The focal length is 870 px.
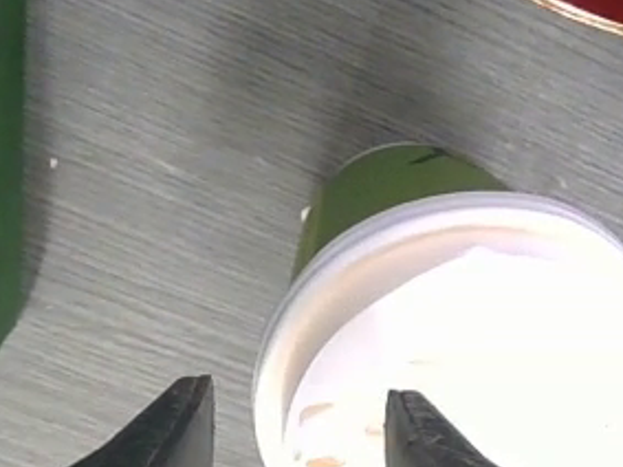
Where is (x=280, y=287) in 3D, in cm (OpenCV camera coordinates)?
(-1.0, 1.8, 28.7)

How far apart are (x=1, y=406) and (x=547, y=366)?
207 millimetres

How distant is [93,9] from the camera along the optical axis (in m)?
0.26

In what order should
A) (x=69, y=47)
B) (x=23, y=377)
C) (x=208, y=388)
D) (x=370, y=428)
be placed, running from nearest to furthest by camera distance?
(x=208, y=388)
(x=370, y=428)
(x=69, y=47)
(x=23, y=377)

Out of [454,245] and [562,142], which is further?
[562,142]

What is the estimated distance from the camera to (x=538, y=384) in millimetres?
167

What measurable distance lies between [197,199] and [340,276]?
0.12 m

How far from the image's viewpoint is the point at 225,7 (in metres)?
0.26

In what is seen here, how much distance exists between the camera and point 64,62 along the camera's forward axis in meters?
0.26

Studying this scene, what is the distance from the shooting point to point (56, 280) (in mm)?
283

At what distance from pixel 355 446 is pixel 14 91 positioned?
148 mm

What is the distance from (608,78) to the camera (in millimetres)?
267

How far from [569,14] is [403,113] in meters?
0.06

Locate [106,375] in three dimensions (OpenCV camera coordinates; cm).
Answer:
(-7.1, 4.9, 29.5)

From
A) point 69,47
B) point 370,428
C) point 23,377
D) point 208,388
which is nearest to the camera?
point 208,388

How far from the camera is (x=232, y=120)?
267mm

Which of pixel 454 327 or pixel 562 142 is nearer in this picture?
pixel 454 327

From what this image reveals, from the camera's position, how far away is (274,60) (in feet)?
0.86

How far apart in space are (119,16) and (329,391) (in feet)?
0.47

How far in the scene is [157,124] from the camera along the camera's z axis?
0.27 m

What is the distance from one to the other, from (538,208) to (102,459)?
3.79 inches

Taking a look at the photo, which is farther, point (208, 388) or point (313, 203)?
point (313, 203)

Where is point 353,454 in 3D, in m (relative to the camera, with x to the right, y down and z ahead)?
(0.008, 0.045, 0.171)
